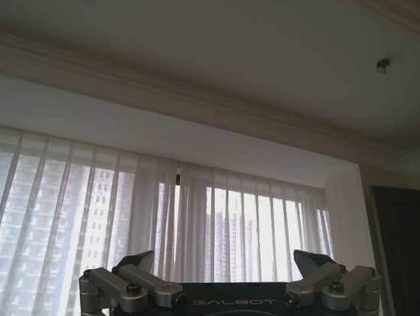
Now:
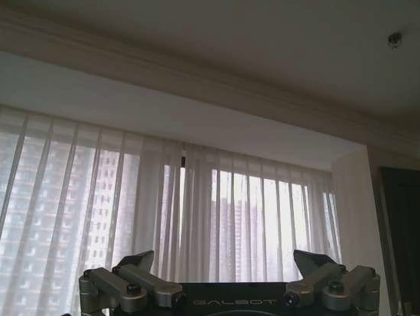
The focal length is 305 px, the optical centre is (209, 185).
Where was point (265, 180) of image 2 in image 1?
[260, 197]
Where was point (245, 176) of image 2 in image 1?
[239, 194]
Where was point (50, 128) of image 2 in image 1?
[44, 146]
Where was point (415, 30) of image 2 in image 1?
[402, 56]
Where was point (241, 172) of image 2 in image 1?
[235, 189]
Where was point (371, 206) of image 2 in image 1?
[365, 225]
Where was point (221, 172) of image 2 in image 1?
[216, 189]
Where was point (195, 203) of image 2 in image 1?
[190, 221]
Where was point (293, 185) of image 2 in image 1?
[287, 202]
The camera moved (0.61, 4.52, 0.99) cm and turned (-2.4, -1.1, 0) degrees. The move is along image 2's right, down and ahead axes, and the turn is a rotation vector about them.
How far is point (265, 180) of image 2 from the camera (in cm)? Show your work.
Match in image 1: (260, 197)
Lens distortion: small
Corrected for the turn = (260, 197) rotated by (2.4, 1.1, 0) degrees = (266, 184)
Disparity in y = 184 - 180 = 4 px, too small to triangulate
Depth: about 311.6 cm
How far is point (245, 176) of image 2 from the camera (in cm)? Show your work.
Match in image 1: (239, 194)
Lens distortion: small
Corrected for the turn = (239, 194) rotated by (2.4, 1.1, 0) degrees = (245, 181)
Disparity in y = 181 - 176 = 5 px, too small to triangulate
Depth: about 303.7 cm
